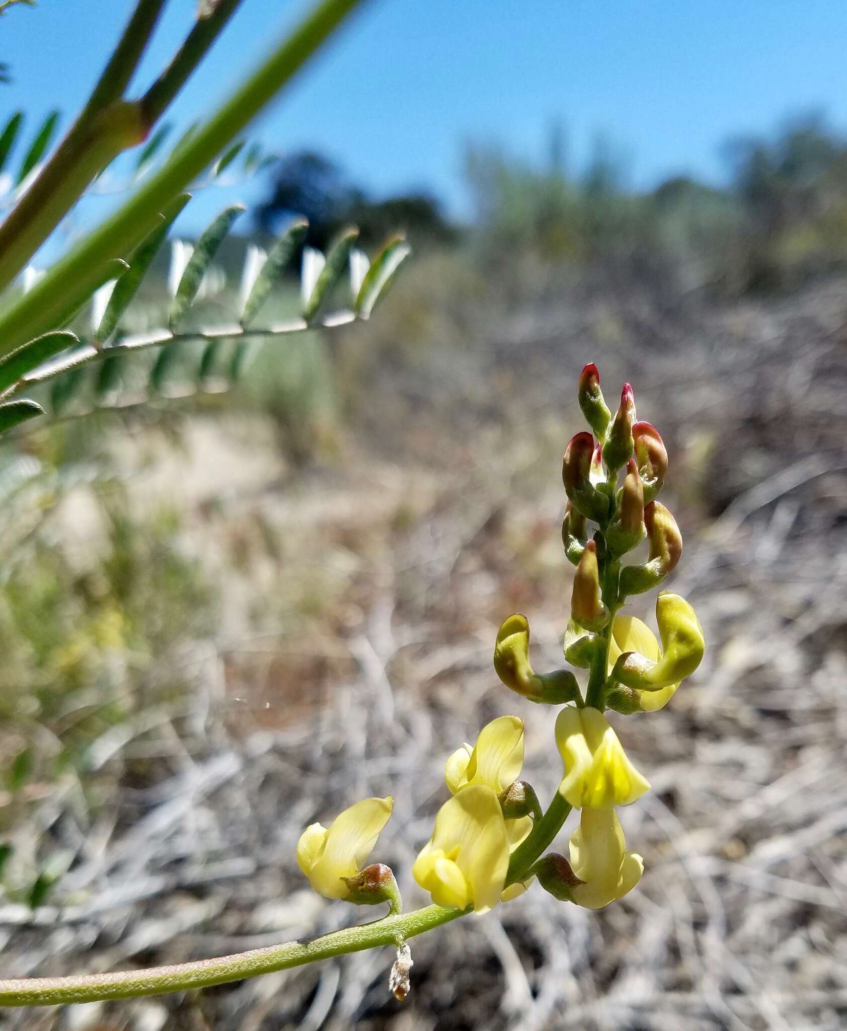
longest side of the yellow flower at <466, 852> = 1 cm
